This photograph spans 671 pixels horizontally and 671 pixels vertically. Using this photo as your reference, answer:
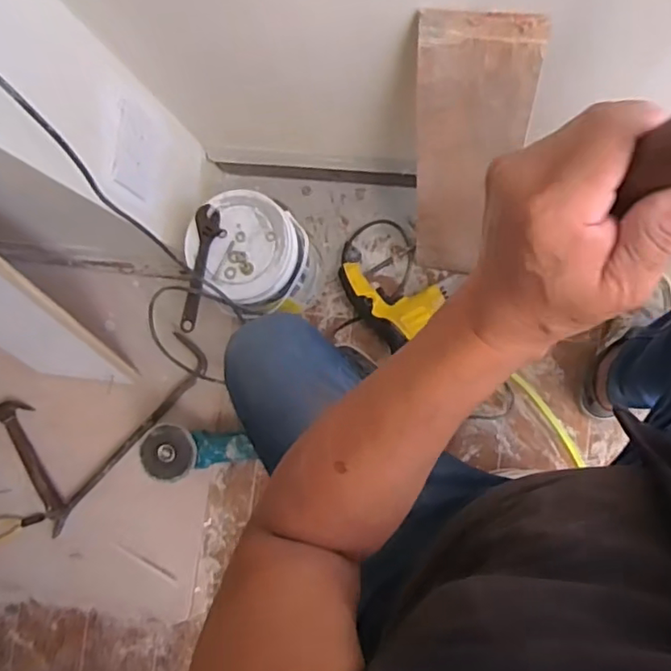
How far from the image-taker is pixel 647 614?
0.258 m

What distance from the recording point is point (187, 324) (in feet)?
3.047

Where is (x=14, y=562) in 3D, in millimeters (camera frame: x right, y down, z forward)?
(-604, 432, 1130)

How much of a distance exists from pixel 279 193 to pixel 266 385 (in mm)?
620

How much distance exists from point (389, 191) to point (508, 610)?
36.32 inches

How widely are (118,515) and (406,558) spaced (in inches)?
30.05

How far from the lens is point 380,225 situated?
109.6 centimetres

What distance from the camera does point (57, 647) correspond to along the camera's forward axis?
3.650 ft

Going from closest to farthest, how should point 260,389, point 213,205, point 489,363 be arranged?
point 489,363
point 260,389
point 213,205

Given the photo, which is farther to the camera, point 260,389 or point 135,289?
point 135,289

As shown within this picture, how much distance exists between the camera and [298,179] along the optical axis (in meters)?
1.133

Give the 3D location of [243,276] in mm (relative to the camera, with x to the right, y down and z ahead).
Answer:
(-138, -89, 921)

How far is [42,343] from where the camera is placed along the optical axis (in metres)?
1.032

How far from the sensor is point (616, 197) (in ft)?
0.792

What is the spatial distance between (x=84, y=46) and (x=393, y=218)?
21.38 inches

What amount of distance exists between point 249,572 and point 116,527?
85.3 cm

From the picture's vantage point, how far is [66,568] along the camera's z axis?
111.3 cm

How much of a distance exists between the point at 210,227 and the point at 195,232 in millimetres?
26

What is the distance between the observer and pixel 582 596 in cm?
27.9

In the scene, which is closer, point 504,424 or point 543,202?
point 543,202

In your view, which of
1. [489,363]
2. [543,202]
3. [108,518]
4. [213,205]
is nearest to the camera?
[543,202]

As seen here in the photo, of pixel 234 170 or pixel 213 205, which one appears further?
pixel 234 170

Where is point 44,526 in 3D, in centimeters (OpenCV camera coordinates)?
(-54.7, 36.3, 113.1)
